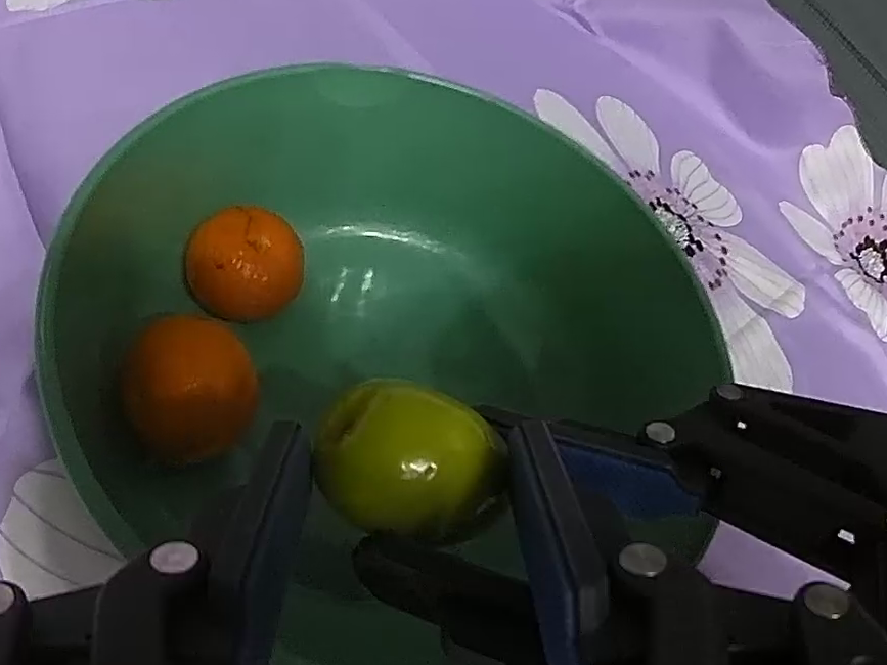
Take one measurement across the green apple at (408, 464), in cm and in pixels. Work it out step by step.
Physical span ≈ 2.9 cm
Edges: (404, 536), (414, 383)
Span in the image = √((414 - 404)² + (536 - 383)²) = 153 px
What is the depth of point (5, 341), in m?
0.166
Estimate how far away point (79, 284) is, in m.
0.149
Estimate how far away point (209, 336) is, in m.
0.180
